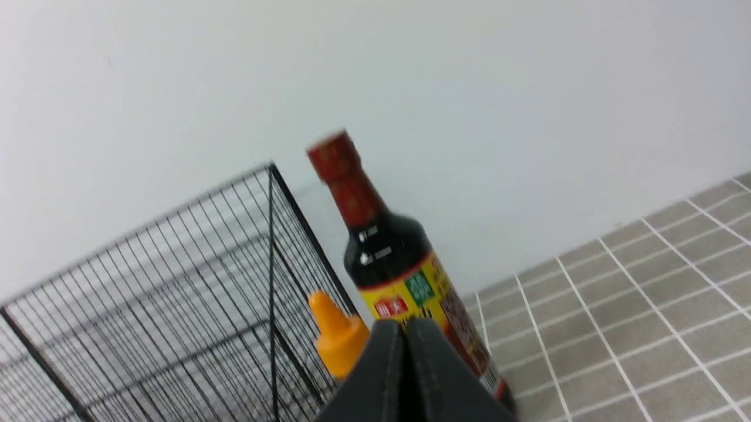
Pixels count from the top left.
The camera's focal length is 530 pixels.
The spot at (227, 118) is 30 centimeters above the work surface.
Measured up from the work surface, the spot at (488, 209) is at 8 centimeters.
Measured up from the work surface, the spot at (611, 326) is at 0 centimeters.
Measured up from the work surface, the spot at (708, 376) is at 0 centimeters.
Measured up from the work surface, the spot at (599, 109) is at 13 centimeters.
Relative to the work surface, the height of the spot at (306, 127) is 26 centimeters.
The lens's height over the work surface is 29 centimeters.
